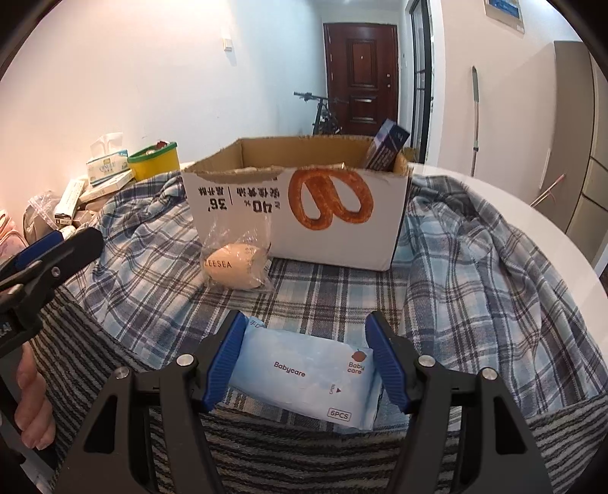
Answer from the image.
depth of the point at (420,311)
Approx. 6.0 inches.
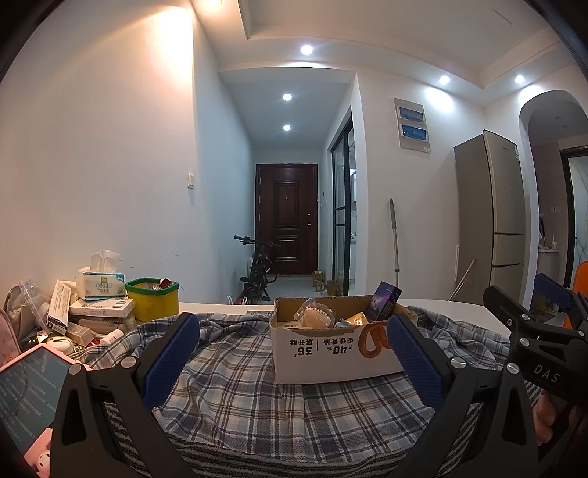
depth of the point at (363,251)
Approx. 69.8 inches.
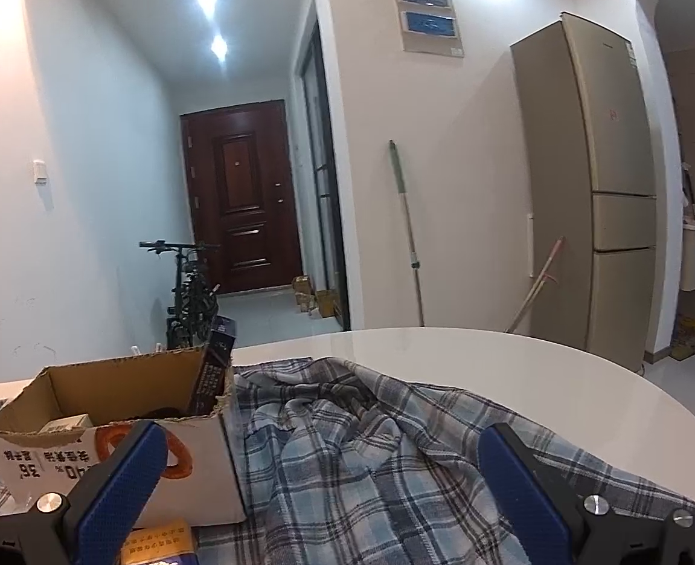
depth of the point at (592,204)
Approx. 52.0 inches.
